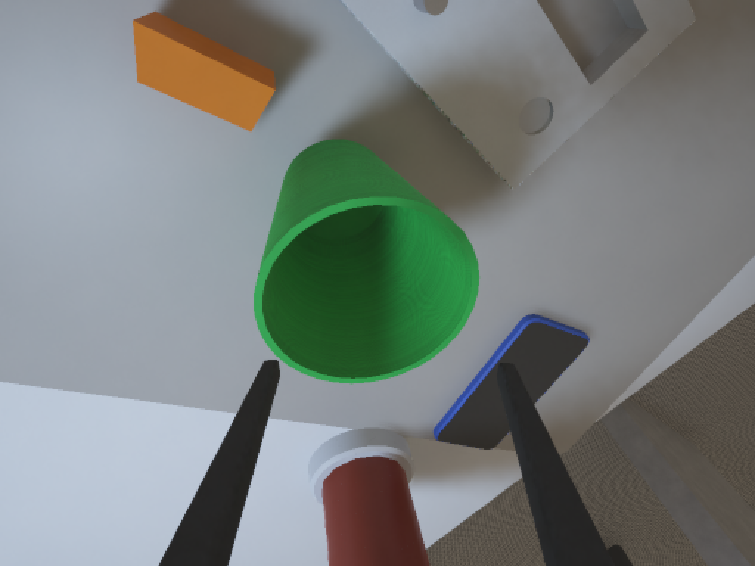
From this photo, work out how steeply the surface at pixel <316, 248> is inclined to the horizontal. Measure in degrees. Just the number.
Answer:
83
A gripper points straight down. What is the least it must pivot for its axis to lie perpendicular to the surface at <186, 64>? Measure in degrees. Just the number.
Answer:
53
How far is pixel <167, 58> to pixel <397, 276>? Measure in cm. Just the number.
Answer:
13.5
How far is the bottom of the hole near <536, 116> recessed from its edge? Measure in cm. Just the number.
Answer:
0.4
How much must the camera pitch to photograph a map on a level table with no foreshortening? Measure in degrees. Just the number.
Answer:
36
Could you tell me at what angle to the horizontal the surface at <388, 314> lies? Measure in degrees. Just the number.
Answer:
83
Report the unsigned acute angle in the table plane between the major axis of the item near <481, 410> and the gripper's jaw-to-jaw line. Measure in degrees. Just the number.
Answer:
62
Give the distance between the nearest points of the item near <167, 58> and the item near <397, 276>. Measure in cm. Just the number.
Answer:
2.4
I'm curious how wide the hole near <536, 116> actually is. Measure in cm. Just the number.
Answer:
1.9
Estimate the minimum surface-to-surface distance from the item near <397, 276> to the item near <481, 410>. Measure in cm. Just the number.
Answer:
14.0
